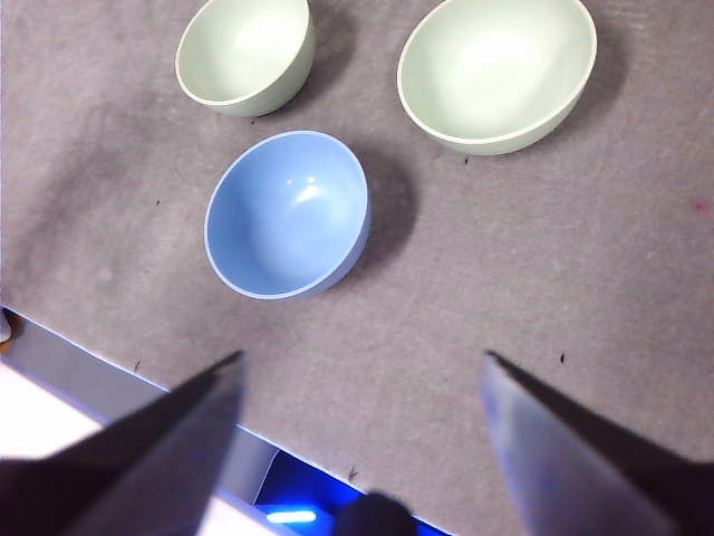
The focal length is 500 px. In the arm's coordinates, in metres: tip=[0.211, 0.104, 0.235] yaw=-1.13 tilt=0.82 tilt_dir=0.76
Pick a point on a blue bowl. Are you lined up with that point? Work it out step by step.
Blue bowl: pixel (287, 211)
Spot straight below the gripper: (470, 435)
Offset right in the picture ≈ -0.145 m
Offset up in the picture ≈ 0.185 m
Picture right, in the arm's axes = (cos(yaw), sin(yaw)) = (cos(-1.13), sin(-1.13)) = (0.427, -0.904)
Picture up, in the arm's axes = (-sin(yaw), cos(yaw)) = (0.904, 0.427)
Move = offset right × picture right + offset up × picture up = -0.145 × (0.427, -0.904) + 0.185 × (0.904, 0.427) = (0.105, 0.210) m
Target = tip + move = (0.211, 0.104) + (0.105, 0.210) = (0.316, 0.314) m
Length of the move = √(0.105² + 0.210²) = 0.235 m
Lined up (within 0.02 m)? 0.235 ≥ 0.02, so no
